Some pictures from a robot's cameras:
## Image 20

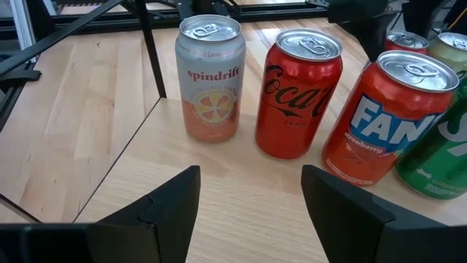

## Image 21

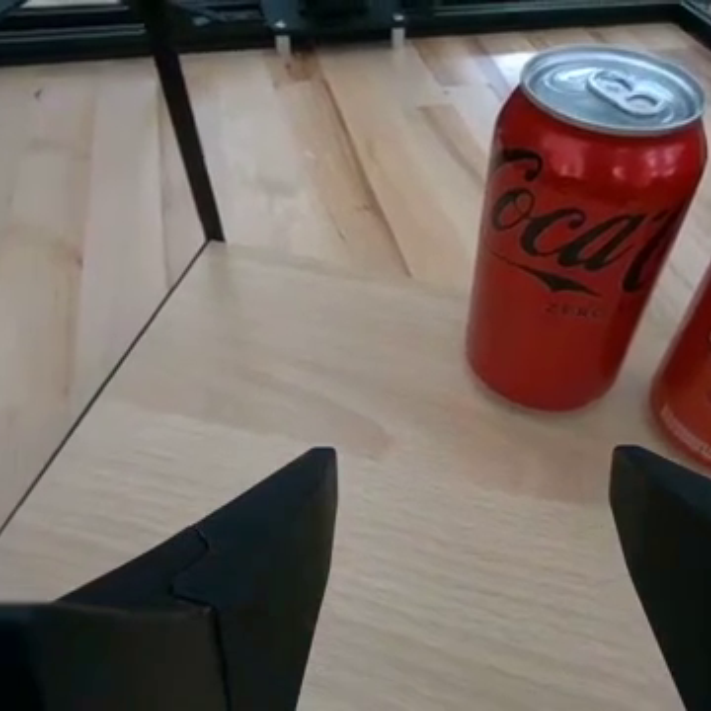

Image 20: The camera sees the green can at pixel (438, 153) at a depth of 20.6 cm.
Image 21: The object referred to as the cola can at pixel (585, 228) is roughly 12.8 cm long.
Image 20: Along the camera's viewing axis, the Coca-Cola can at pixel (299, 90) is 19.1 cm out.
